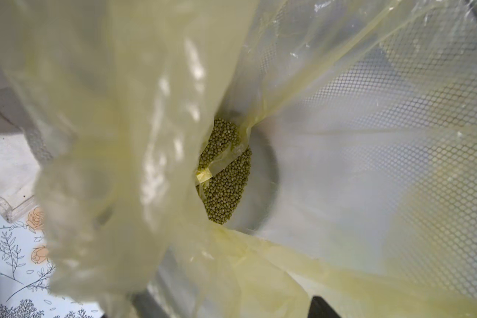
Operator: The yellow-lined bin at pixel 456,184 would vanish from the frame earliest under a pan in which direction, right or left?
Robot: Left
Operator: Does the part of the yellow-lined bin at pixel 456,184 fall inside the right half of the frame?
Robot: Yes
